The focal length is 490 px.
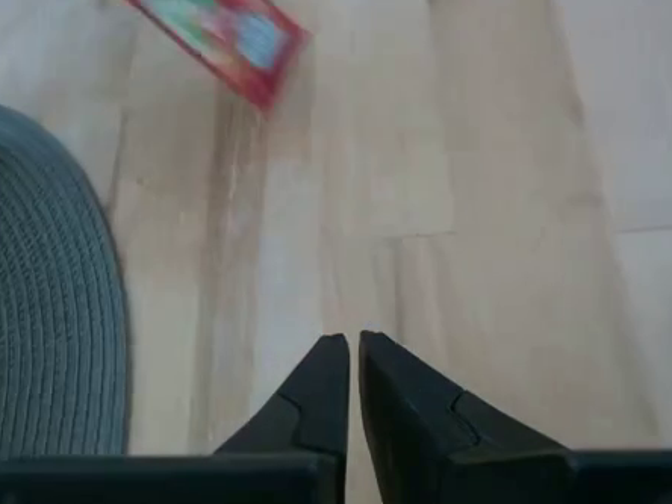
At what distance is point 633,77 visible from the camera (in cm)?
17.7

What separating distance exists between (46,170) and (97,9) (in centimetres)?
10.1

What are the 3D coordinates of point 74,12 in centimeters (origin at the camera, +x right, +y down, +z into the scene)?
(-14.4, -13.2, 26.0)

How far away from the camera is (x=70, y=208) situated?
0.207 m

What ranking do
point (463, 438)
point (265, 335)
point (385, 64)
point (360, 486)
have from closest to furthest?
point (463, 438) < point (360, 486) < point (265, 335) < point (385, 64)

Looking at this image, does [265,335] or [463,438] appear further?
[265,335]

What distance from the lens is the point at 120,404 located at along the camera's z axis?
0.555 feet

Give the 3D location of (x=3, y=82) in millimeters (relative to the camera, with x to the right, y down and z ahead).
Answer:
(-180, -92, 252)

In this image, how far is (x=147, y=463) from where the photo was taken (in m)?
0.034

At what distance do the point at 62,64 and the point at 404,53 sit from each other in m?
0.177

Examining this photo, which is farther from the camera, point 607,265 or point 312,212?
point 312,212

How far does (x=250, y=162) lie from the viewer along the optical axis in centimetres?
19.7

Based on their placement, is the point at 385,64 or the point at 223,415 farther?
the point at 385,64

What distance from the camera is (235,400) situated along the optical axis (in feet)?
0.536

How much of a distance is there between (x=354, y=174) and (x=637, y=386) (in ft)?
0.365

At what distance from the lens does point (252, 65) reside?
19.8 centimetres

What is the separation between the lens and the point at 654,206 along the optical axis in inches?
6.27

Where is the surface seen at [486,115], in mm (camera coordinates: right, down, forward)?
(54, -50, 183)

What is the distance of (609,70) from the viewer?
18.0 cm

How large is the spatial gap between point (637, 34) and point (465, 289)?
114 millimetres

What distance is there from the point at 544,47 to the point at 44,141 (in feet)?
0.730

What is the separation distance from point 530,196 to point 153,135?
157 mm

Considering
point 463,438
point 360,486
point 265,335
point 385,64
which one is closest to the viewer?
point 463,438
